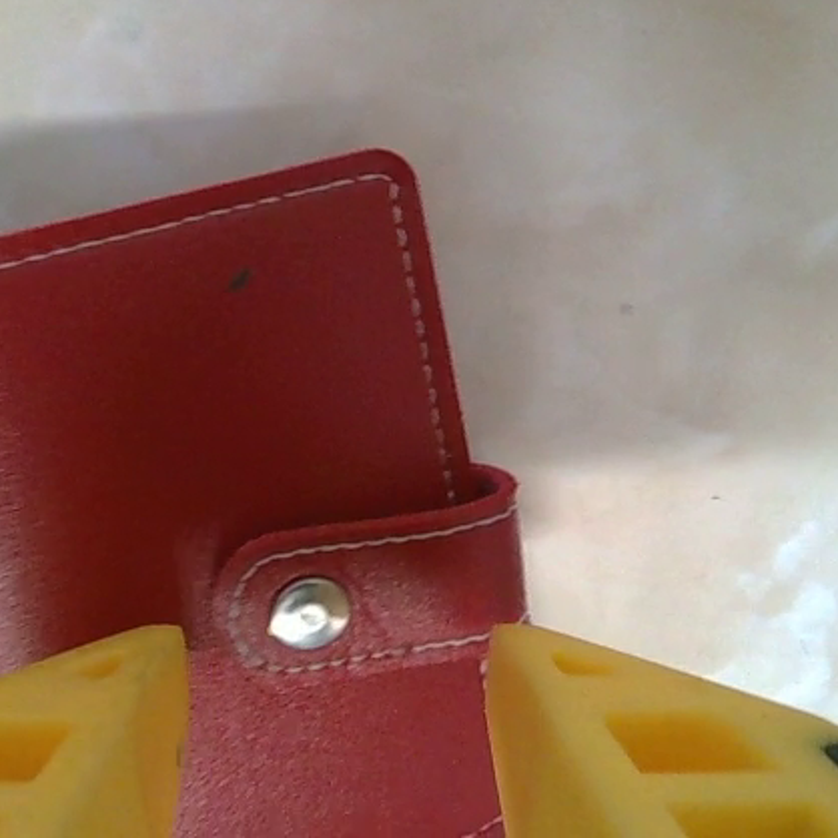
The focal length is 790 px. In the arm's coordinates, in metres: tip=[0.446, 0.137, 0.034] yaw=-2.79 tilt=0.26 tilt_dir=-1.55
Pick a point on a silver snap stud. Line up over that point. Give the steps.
Silver snap stud: at (313, 608)
Spot straight below the gripper: (334, 641)
Gap right in the picture ≈ -0.003 m
Gap up in the picture ≈ 0.004 m
Picture right, in the arm's axes = (cos(yaw), sin(yaw)) = (cos(-2.79), sin(-2.79)) = (-0.939, -0.344)
Picture up, in the arm's axes = (-sin(yaw), cos(yaw)) = (0.344, -0.939)
Move = gap right × picture right + gap up × picture up = -0.003 × (-0.939, -0.344) + 0.004 × (0.344, -0.939) = (0.004, -0.003) m
New position = tip + move = (0.446, 0.137) + (0.004, -0.003) = (0.450, 0.134) m
Distance to move = √(0.004² + (-0.003)²) = 0.005 m
Lined up to begin with (within 0.02 m)? 0.005 < 0.02, so yes
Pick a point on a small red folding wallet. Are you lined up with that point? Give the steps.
Small red folding wallet: at (165, 411)
Spot straight below the gripper: (334, 641)
Gap right in the picture ≈ -0.020 m
Gap up in the picture ≈ 0.030 m
Picture right, in the arm's axes = (cos(yaw), sin(yaw)) = (cos(-2.79), sin(-2.79)) = (-0.939, -0.344)
Picture up, in the arm's axes = (-sin(yaw), cos(yaw)) = (0.344, -0.939)
Move = gap right × picture right + gap up × picture up = -0.020 × (-0.939, -0.344) + 0.030 × (0.344, -0.939) = (0.029, -0.021) m
New position = tip + move = (0.446, 0.137) + (0.029, -0.021) = (0.475, 0.116) m
Distance to move = √(0.029² + (-0.021)²) = 0.036 m
Lined up (within 0.02 m)? 0.036 ≥ 0.02, so no
